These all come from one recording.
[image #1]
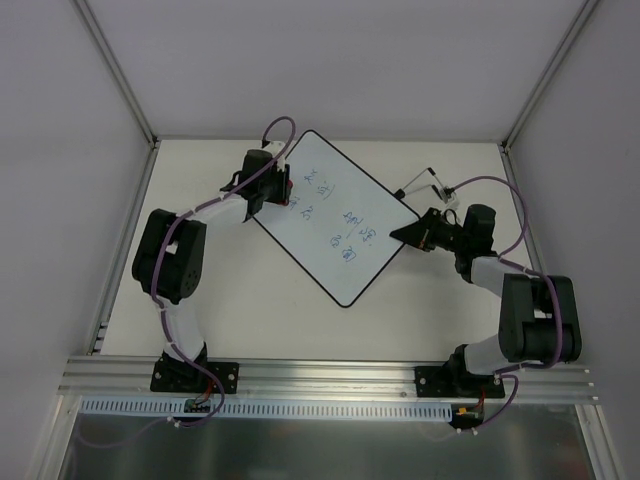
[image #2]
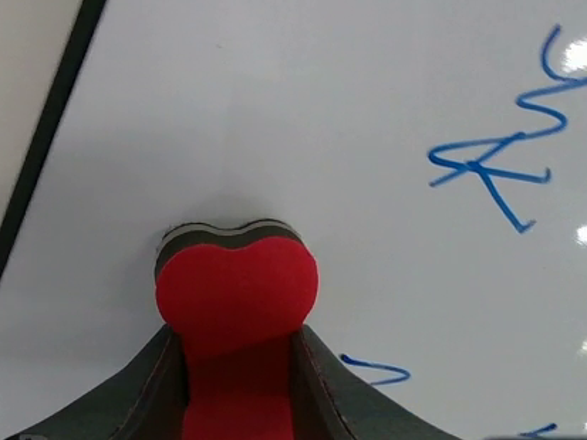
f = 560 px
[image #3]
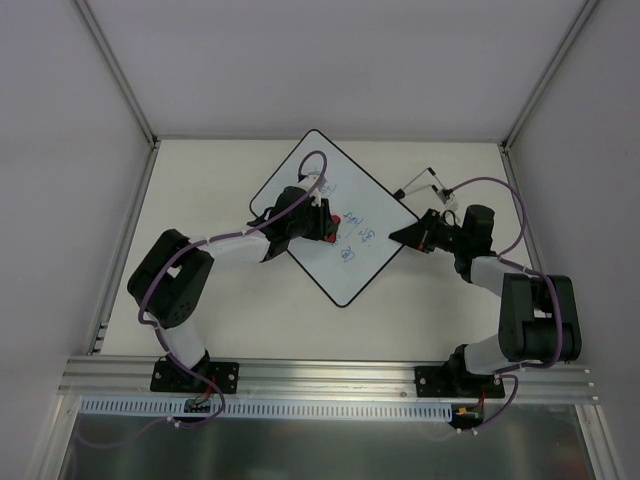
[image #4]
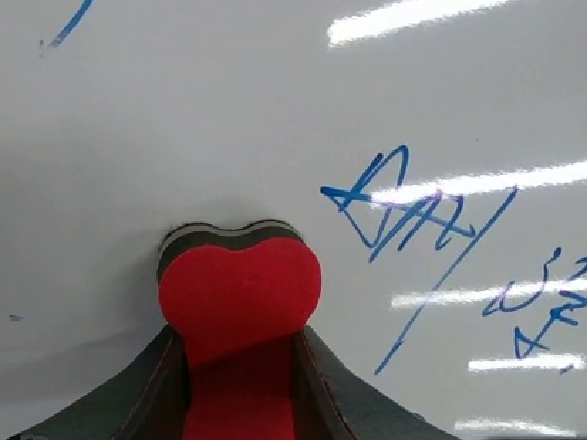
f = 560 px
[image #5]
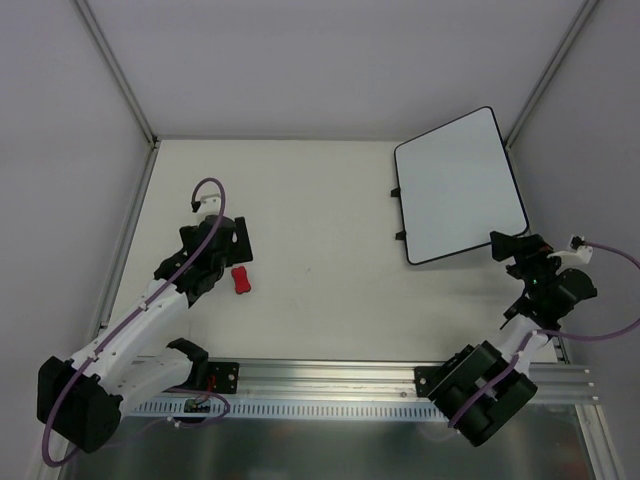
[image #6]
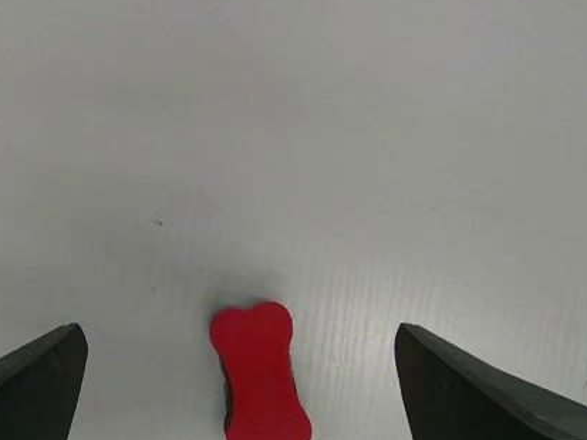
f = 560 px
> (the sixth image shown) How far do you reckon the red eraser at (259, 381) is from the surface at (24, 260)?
0.129 metres.
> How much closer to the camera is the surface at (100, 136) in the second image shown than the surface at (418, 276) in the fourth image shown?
0.023 metres.
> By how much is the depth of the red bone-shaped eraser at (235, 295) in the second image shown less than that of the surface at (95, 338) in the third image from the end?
0.023 metres.
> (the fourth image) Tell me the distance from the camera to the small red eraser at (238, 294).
0.125 metres.
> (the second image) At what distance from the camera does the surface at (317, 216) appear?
0.141 metres.
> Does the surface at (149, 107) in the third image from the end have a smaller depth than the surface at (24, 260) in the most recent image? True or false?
True.
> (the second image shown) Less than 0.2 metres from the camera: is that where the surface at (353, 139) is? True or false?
True.
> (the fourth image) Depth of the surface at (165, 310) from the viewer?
0.124 metres.
